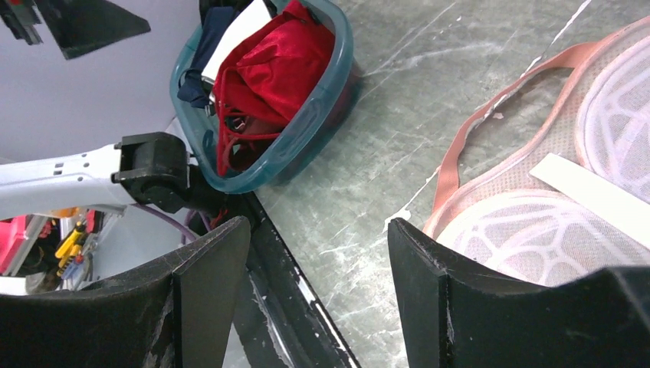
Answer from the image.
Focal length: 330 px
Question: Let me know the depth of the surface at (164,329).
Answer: Around 7 cm.

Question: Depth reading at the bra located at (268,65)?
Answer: 37 cm.

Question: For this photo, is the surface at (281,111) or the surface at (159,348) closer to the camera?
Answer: It's the surface at (159,348).

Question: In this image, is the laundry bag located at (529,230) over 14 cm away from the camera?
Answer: Yes.

